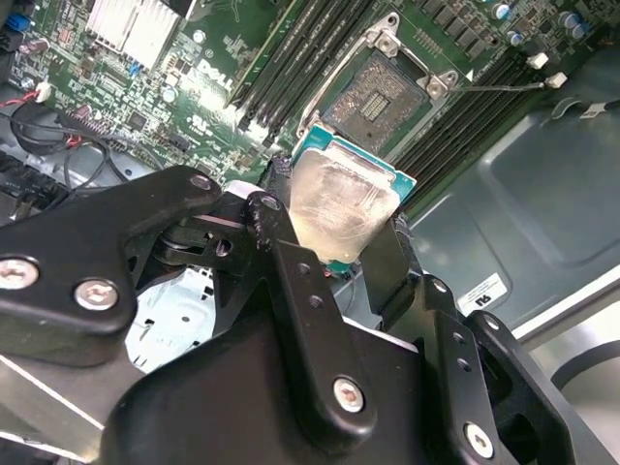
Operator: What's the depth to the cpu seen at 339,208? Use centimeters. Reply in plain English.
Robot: I'd say 14.6 centimeters.
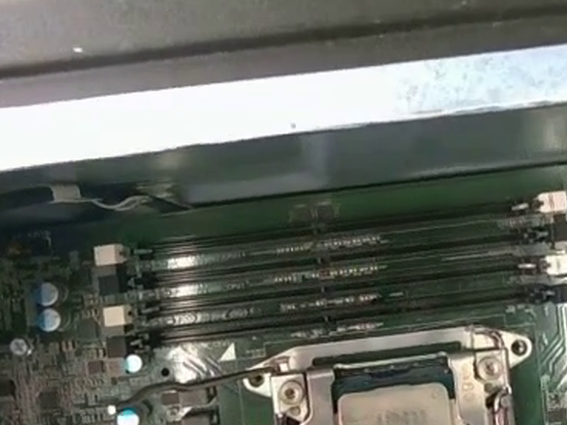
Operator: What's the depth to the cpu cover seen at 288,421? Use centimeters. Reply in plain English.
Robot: I'd say 21.1 centimeters.
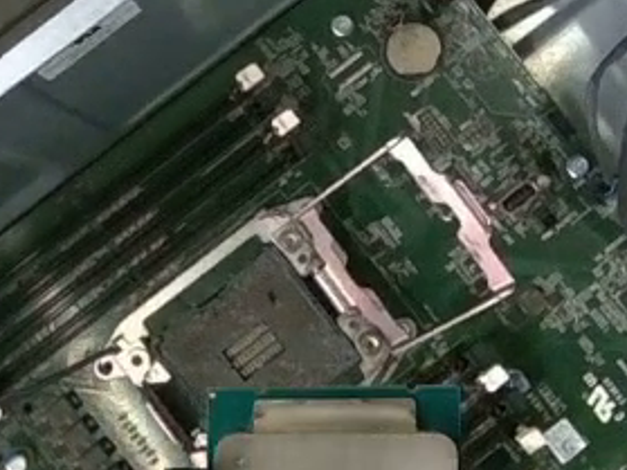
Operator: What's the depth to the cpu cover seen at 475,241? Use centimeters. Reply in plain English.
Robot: I'd say 32.8 centimeters.
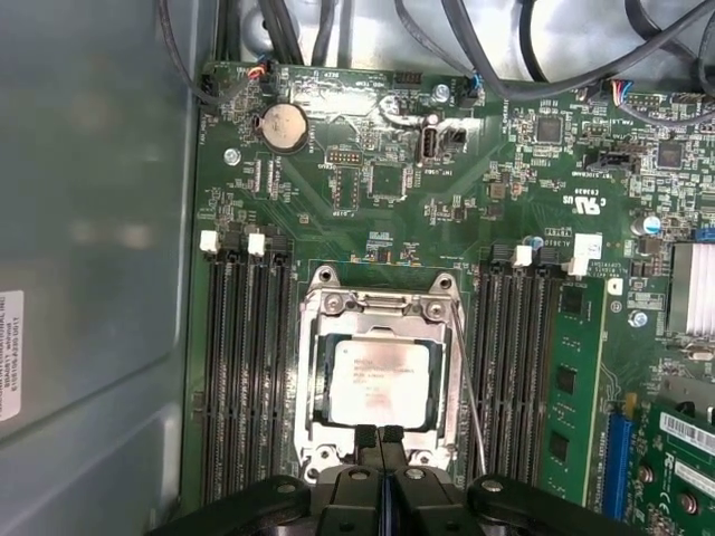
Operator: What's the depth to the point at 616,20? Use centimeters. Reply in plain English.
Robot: I'd say 21.7 centimeters.
